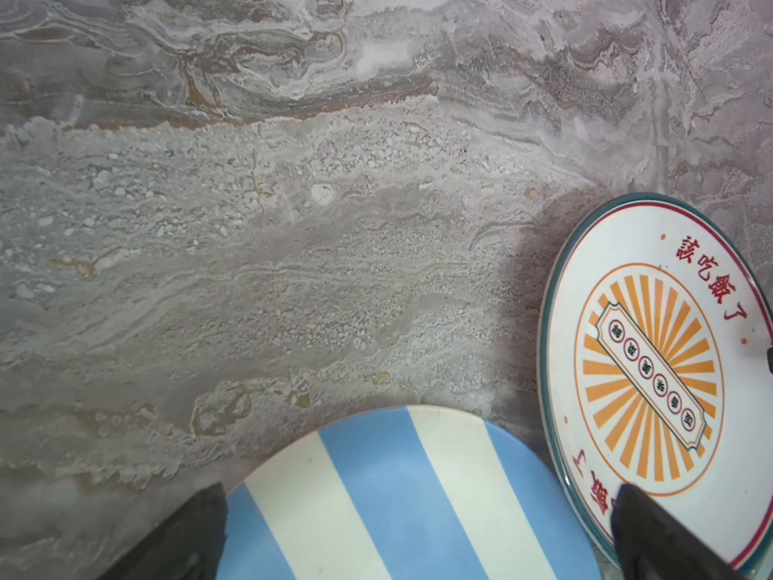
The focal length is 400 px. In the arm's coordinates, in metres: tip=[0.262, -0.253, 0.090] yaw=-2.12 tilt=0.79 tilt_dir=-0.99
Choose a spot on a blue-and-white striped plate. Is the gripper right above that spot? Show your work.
Blue-and-white striped plate: at (405, 529)
Where the gripper would land: (342, 457)
Error right in the picture ≈ 0.028 m
Error up in the picture ≈ -0.029 m
Picture right, in the arm's axes = (cos(yaw), sin(yaw)) = (cos(-2.12), sin(-2.12)) = (-0.522, -0.853)
Picture up, in the arm's axes = (-sin(yaw), cos(yaw)) = (0.853, -0.522)
Move = error right × picture right + error up × picture up = 0.028 × (-0.522, -0.853) + (-0.029) × (0.853, -0.522) = (-0.039, -0.009) m
Target = tip + move = (0.262, -0.253) + (-0.039, -0.009) = (0.223, -0.262) m
Length of the move = √((-0.039)² + (-0.009)²) = 0.040 m
Lined up (within 0.02 m)? 0.040 ≥ 0.02, so no
